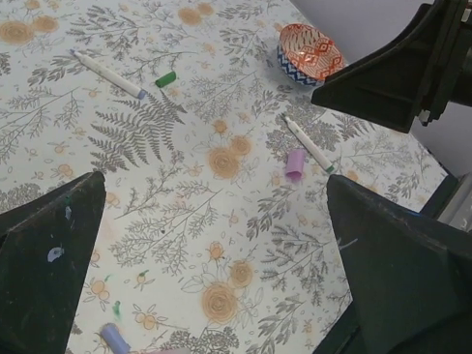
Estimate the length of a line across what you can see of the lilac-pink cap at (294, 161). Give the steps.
Physical span ≈ 4.3 cm
Endpoints: (292, 180), (297, 149)
Span in pixels = √((297 - 292)² + (180 - 149)²) = 31 px
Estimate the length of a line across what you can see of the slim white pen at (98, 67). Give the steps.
Physical span ≈ 11.3 cm
Endpoints: (70, 50), (144, 96)
Span in pixels = √((144 - 70)² + (96 - 50)²) = 87 px
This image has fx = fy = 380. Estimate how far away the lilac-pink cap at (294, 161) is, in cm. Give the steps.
Depth = focal length × physical span / span in pixels = 380 × 4.3 / 31 = 52.7 cm
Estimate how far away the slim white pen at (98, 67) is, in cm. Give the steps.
Depth = focal length × physical span / span in pixels = 380 × 11.3 / 87 = 49.4 cm
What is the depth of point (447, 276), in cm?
7.2
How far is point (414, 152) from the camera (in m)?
0.666
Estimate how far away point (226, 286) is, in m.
0.418
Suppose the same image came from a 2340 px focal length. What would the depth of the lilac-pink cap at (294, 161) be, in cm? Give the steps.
Depth = focal length × physical span / span in pixels = 2340 × 4.3 / 31 = 324.6 cm
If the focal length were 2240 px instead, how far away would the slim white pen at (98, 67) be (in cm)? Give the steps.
Depth = focal length × physical span / span in pixels = 2240 × 11.3 / 87 = 290.9 cm
